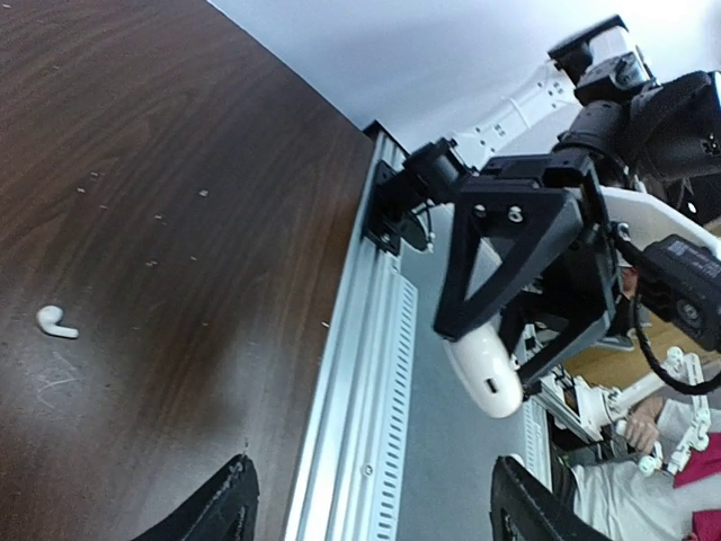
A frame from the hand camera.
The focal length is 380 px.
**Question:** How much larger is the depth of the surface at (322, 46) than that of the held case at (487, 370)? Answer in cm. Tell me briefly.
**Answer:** By about 44.8 cm.

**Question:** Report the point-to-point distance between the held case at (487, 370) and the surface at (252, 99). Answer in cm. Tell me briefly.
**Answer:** Looks like 47.6 cm.

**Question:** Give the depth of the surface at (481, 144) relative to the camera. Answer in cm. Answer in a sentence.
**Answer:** It's 47.4 cm away.

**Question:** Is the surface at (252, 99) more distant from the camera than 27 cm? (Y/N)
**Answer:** Y

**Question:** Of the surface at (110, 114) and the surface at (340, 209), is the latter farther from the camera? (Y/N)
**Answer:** Y

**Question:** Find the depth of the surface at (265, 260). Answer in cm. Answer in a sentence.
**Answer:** The camera is 37.0 cm from the surface at (265, 260).

